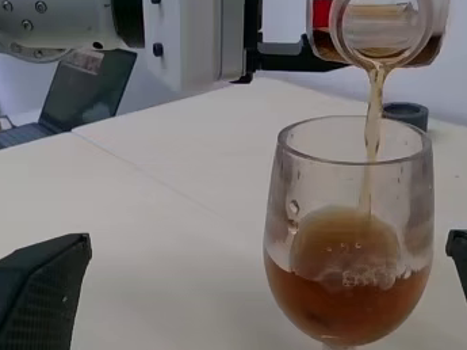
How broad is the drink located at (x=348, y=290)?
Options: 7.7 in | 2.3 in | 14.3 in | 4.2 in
2.3 in
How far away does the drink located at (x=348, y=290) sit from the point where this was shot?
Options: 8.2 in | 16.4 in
8.2 in
